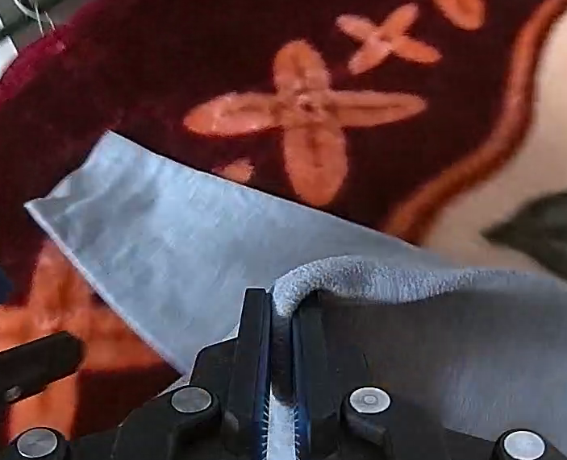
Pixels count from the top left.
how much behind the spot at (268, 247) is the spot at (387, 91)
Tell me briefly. It's 3.4 in farther away.
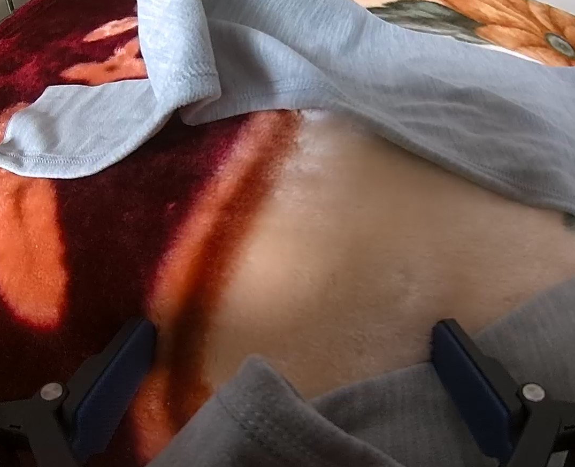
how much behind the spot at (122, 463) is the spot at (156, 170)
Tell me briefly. It's 2.4 in farther away.
